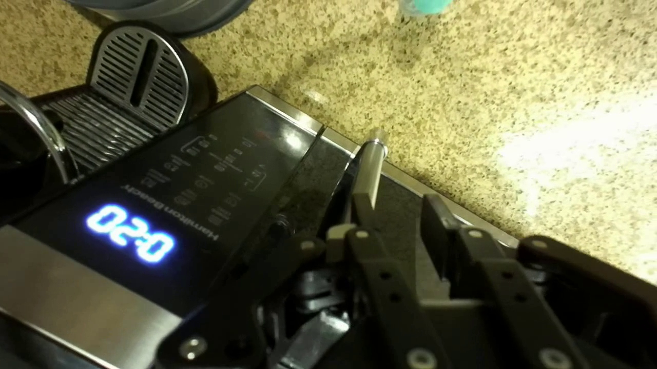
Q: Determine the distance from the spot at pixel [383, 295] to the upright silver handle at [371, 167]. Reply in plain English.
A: Straight line: 16.8 centimeters.
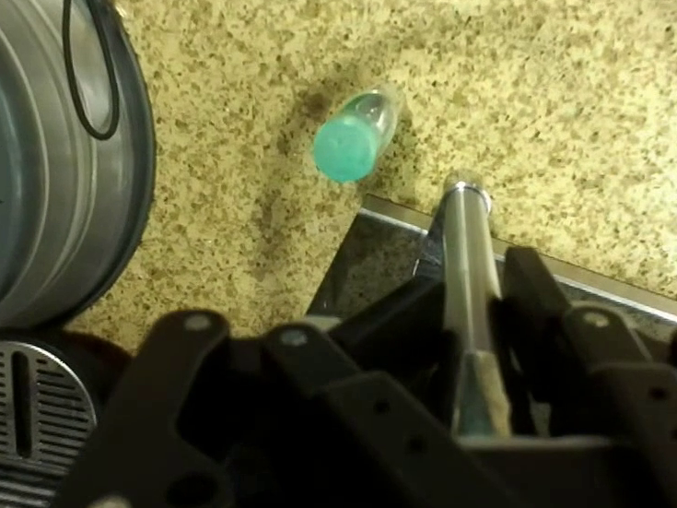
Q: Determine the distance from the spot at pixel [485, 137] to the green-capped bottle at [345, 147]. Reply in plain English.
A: Straight line: 12.7 centimeters.
